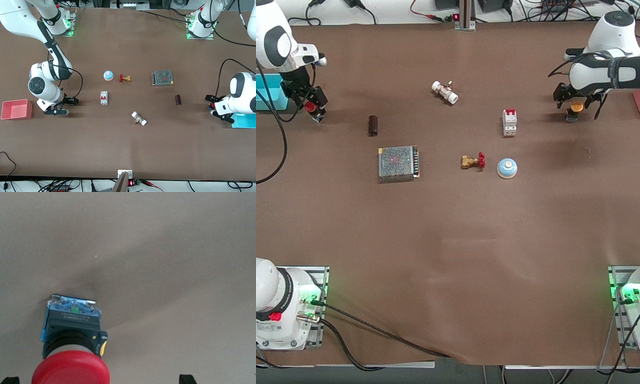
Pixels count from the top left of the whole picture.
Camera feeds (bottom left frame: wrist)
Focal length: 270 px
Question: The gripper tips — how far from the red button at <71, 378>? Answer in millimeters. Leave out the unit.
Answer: 41

